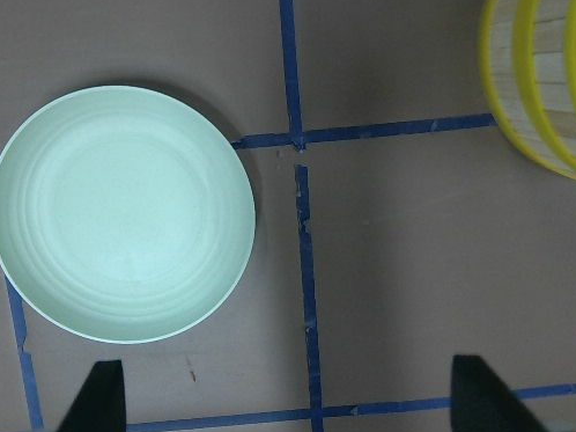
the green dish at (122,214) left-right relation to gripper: Left.
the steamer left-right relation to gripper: Right.
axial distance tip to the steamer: 16.7 cm.
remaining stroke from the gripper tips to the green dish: 26.9 cm.
